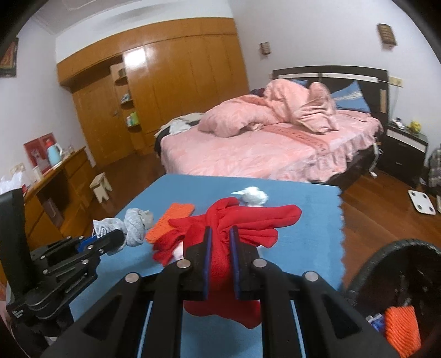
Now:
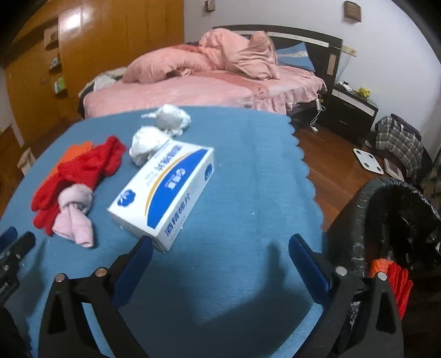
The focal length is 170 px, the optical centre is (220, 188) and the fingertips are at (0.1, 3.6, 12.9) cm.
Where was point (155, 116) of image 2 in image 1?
[243, 194]
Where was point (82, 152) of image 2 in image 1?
[187, 212]
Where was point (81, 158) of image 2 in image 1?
[190, 219]
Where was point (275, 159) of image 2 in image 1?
[321, 232]
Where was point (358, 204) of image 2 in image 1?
[367, 266]
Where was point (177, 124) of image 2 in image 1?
[259, 201]
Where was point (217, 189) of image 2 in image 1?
[280, 253]
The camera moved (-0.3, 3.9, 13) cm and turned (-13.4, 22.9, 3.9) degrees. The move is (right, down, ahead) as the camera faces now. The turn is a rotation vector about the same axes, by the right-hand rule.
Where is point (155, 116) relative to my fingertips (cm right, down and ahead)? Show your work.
Match in image 1: (243, 194)
Lens distortion: too large to triangulate
Depth ≈ 23.3 cm
Right of the camera ≈ -10.1 cm
Down from the camera ≈ -11.2 cm
Offset = (right, down, depth) − fingertips = (-10.1, -11.2, 23.3) − (0.1, 3.6, 12.9) = (-10.2, -14.8, 10.4) cm
Between the fingers? no
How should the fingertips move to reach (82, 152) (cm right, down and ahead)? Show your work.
Match in image 1: (187, 212)
Lens distortion: too large to triangulate
Depth ≈ 20.0 cm
Right of the camera ≈ -22.1 cm
Down from the camera ≈ -5.8 cm
Offset = (right, down, depth) − fingertips = (-22.1, -5.8, 20.0) − (0.1, 3.6, 12.9) = (-22.2, -9.4, 7.1) cm
Between the fingers? no
